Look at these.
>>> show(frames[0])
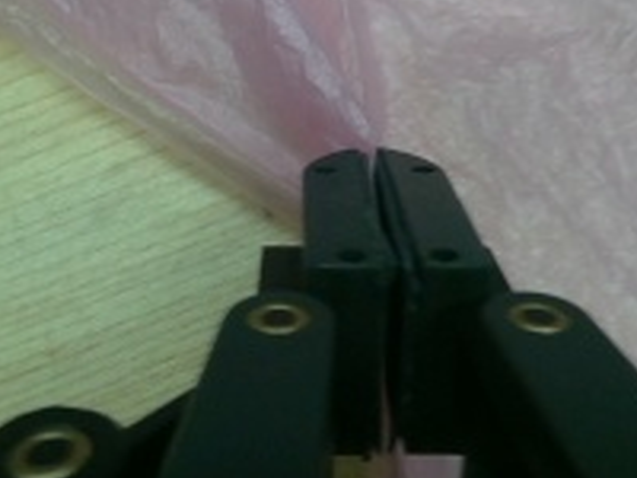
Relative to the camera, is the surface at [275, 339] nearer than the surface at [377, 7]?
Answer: Yes.
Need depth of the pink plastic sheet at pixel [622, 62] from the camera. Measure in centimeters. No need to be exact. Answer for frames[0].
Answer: 13 centimeters.
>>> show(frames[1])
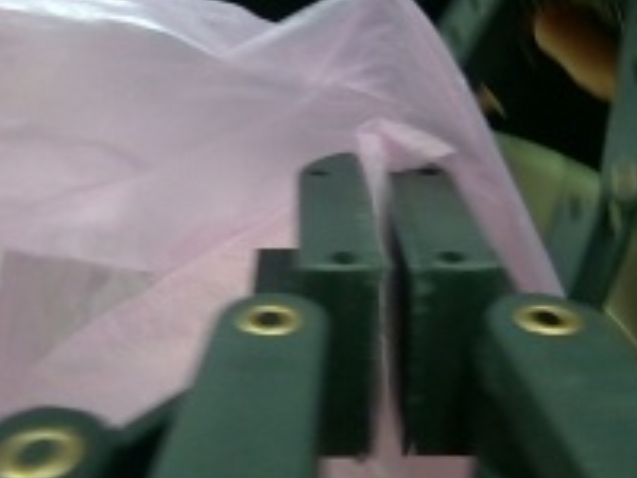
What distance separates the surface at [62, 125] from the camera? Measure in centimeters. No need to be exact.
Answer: 14 centimeters.
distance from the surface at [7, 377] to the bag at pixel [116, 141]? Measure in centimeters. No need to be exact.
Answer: 6 centimeters.
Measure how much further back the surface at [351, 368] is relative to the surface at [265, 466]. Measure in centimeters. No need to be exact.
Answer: 3 centimeters.
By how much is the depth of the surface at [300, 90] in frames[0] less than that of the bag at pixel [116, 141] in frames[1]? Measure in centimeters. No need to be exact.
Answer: 4 centimeters.
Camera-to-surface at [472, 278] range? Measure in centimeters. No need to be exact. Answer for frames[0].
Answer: 8 centimeters.
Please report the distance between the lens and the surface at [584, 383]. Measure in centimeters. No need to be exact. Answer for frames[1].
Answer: 6 centimeters.
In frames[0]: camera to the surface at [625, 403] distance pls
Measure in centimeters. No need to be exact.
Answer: 6 centimeters.
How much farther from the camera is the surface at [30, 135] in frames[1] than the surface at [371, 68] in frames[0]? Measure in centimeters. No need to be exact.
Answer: 3 centimeters.
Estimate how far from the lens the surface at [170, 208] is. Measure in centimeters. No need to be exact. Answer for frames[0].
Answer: 12 centimeters.
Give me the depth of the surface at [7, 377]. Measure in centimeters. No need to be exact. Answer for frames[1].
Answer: 15 centimeters.
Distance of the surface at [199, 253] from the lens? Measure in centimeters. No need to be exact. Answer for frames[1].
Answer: 15 centimeters.
